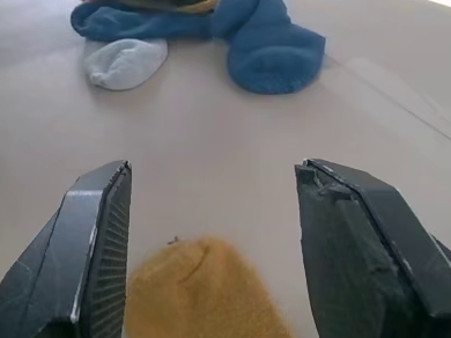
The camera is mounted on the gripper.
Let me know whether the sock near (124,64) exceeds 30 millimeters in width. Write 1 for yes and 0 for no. 1
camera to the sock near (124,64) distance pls That's 386 millimeters.
